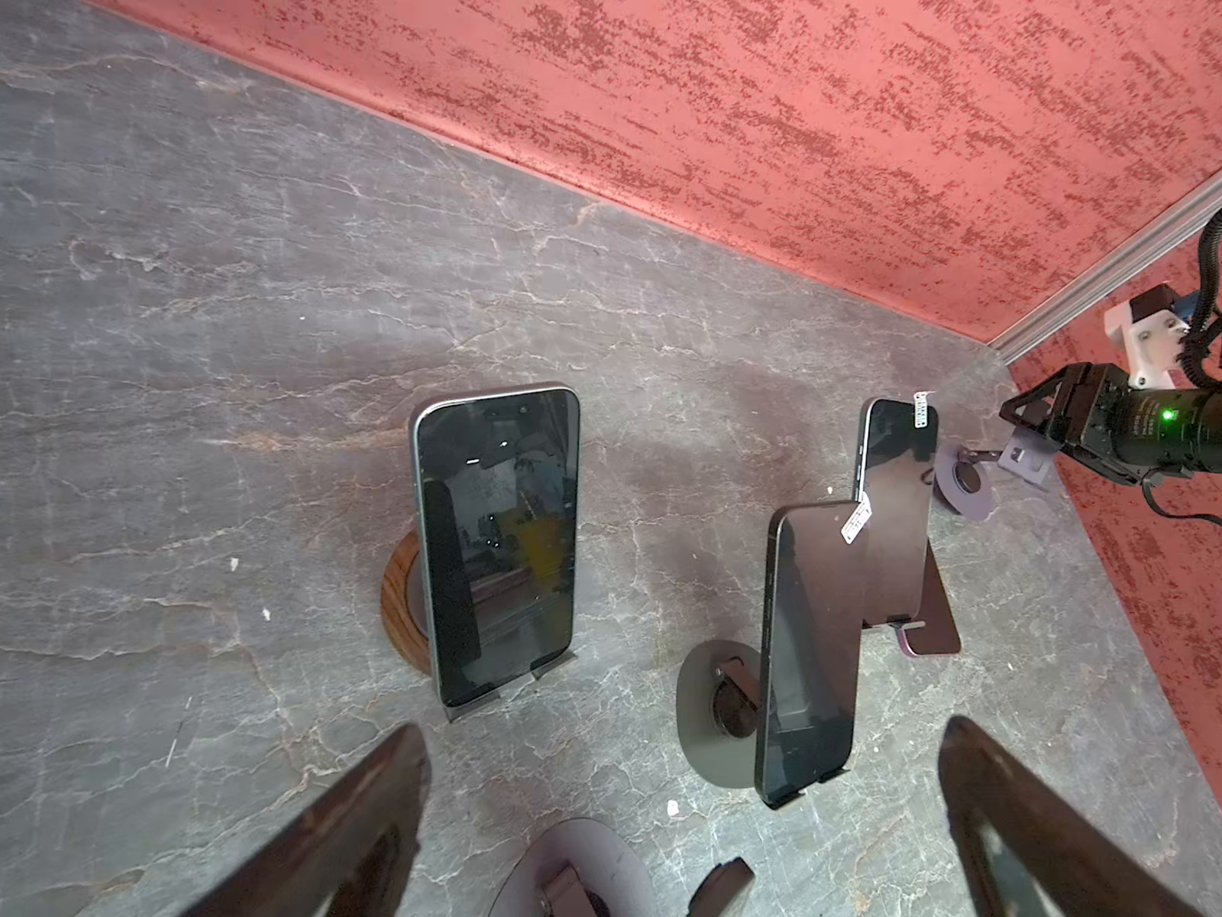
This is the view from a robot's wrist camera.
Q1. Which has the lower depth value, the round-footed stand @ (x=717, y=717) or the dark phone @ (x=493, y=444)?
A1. The dark phone is in front.

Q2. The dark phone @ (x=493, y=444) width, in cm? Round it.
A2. That'd be about 7 centimeters.

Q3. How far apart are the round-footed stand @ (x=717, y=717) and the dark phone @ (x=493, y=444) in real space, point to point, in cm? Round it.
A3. About 22 centimeters apart.

